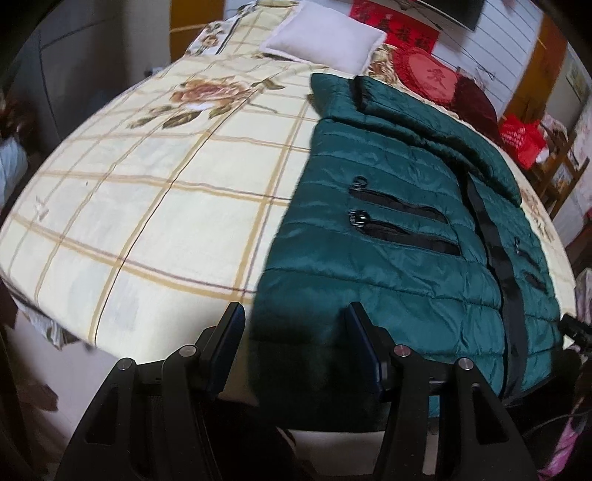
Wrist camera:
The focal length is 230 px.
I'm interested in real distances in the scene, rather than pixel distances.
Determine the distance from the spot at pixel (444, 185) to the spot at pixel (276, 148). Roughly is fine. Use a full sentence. The direct distance between the spot at pixel (444, 185) and the spot at pixel (276, 148) works out to 9 inches.
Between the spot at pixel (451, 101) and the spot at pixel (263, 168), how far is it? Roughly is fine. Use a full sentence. The vector from the spot at pixel (263, 168) to the spot at pixel (451, 101) has a length of 48 inches.
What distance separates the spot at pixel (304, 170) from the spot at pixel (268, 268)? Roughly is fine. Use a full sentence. The Euclidean distance from the spot at pixel (304, 170) to the spot at pixel (268, 268) measures 4 inches.
